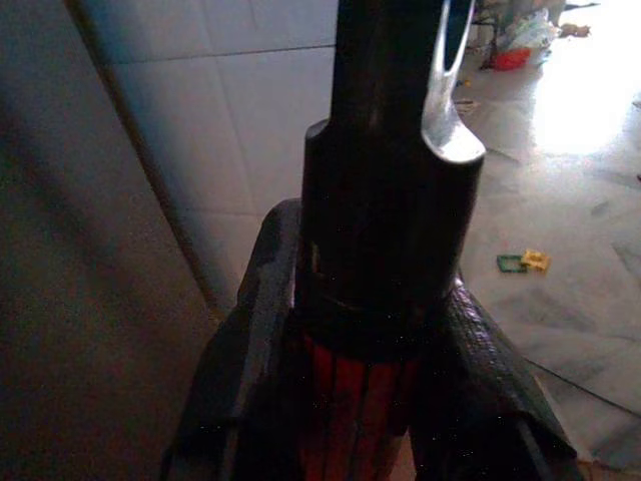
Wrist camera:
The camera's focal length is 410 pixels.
(1) Find the depth of pixel column 350, row 394. A rough figure will do. Answer in a sentence.
Solution: The estimated depth of pixel column 350, row 394 from the camera is 7 cm.
(2) Find the depth of the white tiled wall @ column 249, row 121. A rough figure will do. Answer in a sentence.
Solution: The estimated depth of the white tiled wall @ column 249, row 121 from the camera is 53 cm.
(3) Find the depth of pixel column 350, row 306. A rough figure will do. Answer in a sentence.
Solution: The estimated depth of pixel column 350, row 306 from the camera is 6 cm.
(4) Find the depth of pixel column 312, row 307. A rough figure will do. Answer in a sentence.
Solution: The estimated depth of pixel column 312, row 307 from the camera is 6 cm.
